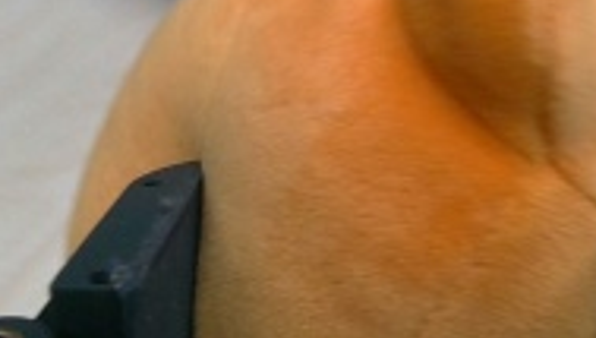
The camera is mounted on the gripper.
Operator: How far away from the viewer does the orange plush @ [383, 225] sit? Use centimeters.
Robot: 7.7 centimeters.
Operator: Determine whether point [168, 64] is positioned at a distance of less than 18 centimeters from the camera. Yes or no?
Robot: Yes.
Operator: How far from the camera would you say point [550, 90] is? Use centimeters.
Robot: 7.4 centimeters.
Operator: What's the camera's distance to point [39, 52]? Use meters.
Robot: 0.293 meters.
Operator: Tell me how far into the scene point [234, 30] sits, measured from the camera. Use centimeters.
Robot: 9.0 centimeters.
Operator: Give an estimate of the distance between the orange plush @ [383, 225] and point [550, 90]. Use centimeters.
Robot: 2.4 centimeters.
